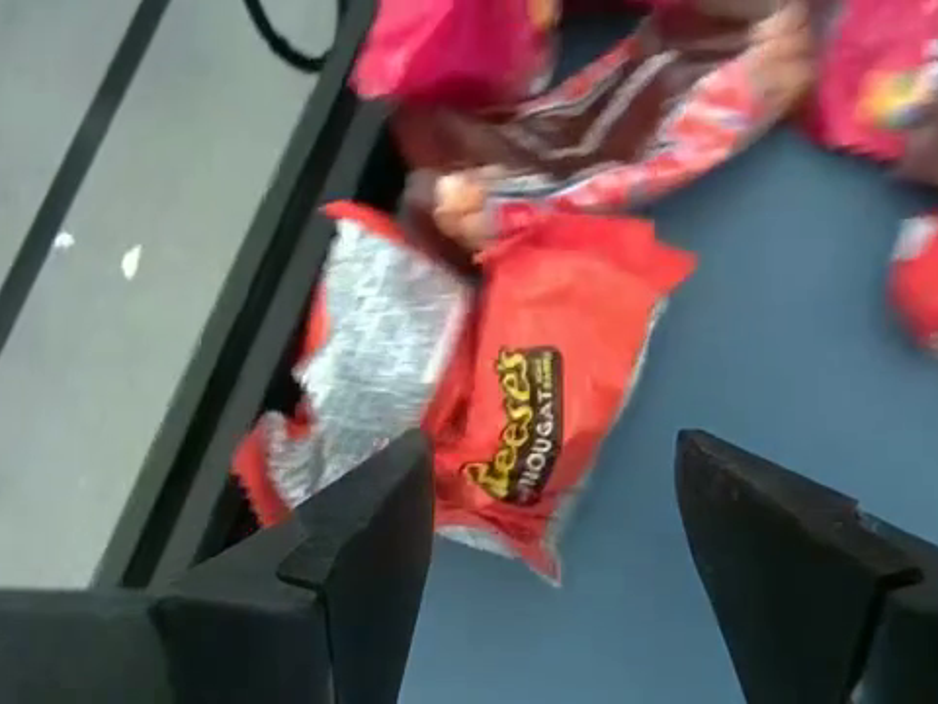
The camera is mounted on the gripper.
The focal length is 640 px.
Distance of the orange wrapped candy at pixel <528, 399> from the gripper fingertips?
The fingertips are 1.3 centimeters from the orange wrapped candy at pixel <528, 399>.

